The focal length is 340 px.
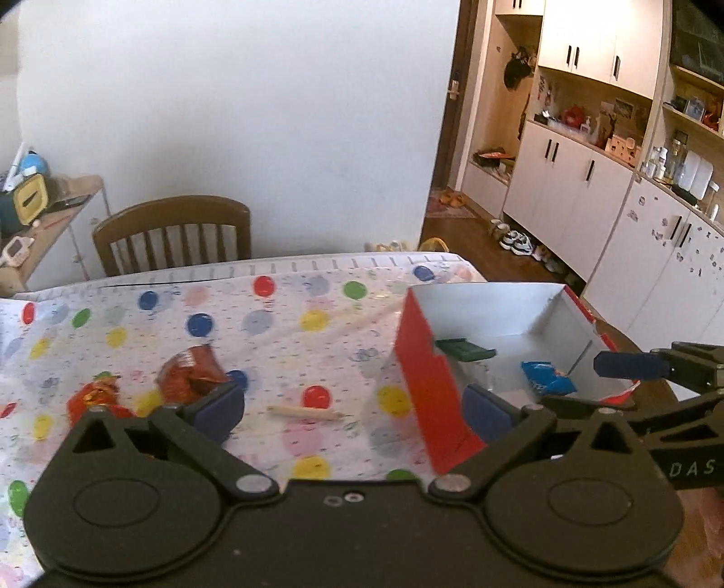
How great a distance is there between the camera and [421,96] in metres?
1.052

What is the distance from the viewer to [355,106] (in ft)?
3.371

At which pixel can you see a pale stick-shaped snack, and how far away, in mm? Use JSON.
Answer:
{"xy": [304, 413], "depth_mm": 379}

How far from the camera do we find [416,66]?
38.09 inches

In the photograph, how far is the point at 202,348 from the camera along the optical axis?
392 millimetres

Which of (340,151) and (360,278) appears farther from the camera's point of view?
(340,151)

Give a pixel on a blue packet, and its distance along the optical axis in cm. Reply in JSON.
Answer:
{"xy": [545, 378], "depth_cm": 41.2}

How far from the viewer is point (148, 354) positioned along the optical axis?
41.9 centimetres

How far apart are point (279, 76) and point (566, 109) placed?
2.195m

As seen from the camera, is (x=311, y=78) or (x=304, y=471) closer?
(x=304, y=471)

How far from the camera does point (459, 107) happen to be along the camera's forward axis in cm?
255.8

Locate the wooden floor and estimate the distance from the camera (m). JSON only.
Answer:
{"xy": [488, 252], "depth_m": 2.291}

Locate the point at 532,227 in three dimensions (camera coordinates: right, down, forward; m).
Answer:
(1.291, -0.589, 2.177)

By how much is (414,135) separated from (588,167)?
1291 millimetres

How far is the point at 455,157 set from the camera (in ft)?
9.290

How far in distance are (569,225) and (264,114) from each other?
191.6 cm

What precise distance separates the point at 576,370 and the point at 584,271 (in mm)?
1774

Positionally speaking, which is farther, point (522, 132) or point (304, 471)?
point (522, 132)

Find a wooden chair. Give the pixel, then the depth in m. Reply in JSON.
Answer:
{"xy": [174, 233], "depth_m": 0.822}

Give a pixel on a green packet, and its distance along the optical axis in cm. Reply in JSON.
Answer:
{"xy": [466, 349], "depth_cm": 45.0}

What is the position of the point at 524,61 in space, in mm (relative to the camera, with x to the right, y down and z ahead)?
(1453, -2124, 2050)

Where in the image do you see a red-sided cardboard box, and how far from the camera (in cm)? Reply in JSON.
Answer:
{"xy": [426, 385], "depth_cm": 36.7}

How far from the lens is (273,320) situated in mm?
498
